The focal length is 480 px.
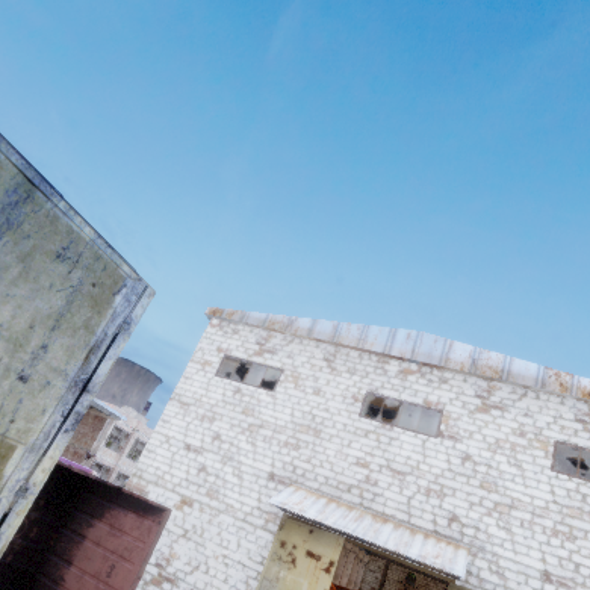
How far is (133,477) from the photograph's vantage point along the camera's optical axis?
18767mm

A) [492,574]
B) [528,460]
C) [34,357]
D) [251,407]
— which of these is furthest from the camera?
[251,407]

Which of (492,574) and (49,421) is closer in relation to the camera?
(49,421)

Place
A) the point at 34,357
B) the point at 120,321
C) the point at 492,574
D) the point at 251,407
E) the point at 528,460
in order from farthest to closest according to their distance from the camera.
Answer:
1. the point at 251,407
2. the point at 528,460
3. the point at 492,574
4. the point at 120,321
5. the point at 34,357

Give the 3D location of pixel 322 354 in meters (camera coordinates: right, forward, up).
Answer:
(1.13, 19.62, -2.49)

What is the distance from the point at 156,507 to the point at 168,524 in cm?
796

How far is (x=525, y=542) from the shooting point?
14.3 m

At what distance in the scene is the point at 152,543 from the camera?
10081 mm

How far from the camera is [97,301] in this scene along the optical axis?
5.93ft

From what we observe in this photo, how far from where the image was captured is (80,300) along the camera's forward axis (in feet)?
5.72

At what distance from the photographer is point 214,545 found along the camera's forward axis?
16.6m

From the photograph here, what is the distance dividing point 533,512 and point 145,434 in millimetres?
42237

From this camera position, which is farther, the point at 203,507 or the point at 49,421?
the point at 203,507

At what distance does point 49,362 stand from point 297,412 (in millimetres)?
17436

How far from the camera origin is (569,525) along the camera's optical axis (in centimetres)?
1425

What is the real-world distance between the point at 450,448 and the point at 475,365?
316 cm

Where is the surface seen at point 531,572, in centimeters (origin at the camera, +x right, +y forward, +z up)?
(689, 1386, -813)

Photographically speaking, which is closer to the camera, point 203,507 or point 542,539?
point 542,539

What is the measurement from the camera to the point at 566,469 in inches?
883

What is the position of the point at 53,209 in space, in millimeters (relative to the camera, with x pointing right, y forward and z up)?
(-801, 1616, 279)

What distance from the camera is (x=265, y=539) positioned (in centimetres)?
1625

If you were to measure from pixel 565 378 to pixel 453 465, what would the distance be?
4821mm

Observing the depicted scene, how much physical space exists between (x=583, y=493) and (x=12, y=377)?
1731cm
